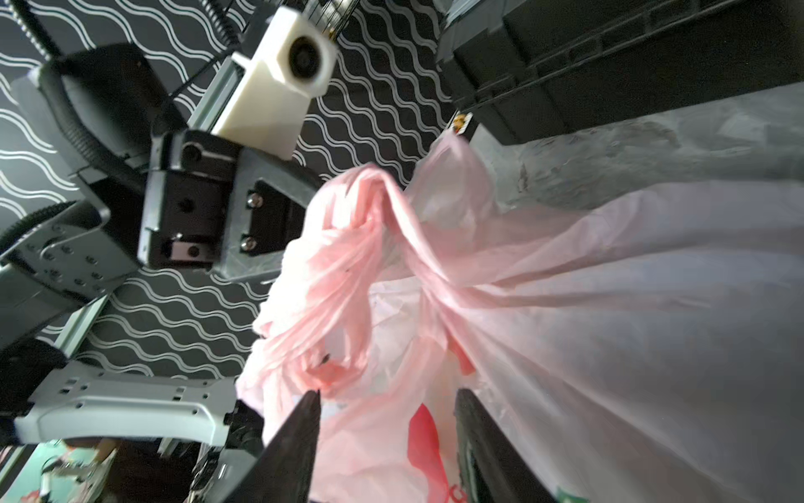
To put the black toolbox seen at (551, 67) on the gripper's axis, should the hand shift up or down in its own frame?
up

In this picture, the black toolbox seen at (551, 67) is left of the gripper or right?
right

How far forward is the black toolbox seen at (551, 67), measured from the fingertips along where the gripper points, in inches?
10.5

